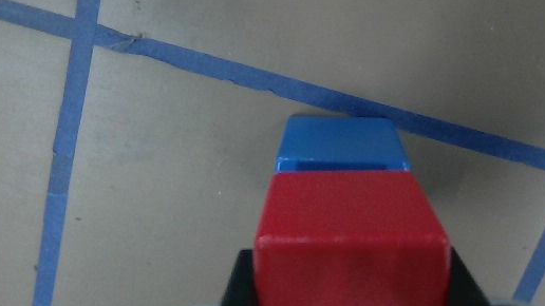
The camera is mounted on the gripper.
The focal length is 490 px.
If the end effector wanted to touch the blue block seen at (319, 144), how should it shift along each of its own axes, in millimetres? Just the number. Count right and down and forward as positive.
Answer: -8, -35, 37
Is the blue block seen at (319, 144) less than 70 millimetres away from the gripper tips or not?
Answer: yes
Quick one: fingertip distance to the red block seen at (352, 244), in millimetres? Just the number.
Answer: 36
